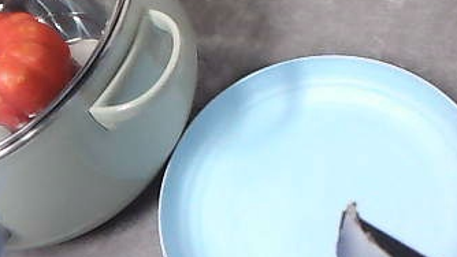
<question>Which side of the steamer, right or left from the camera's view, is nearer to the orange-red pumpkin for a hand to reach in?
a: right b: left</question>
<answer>b</answer>
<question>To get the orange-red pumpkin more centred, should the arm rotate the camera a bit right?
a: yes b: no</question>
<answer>b</answer>
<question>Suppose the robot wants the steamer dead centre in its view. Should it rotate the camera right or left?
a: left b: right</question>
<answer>a</answer>
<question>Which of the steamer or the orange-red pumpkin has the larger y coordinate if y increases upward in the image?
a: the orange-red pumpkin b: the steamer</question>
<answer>a</answer>
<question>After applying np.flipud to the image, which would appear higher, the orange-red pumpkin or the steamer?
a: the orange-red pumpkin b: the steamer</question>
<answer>b</answer>
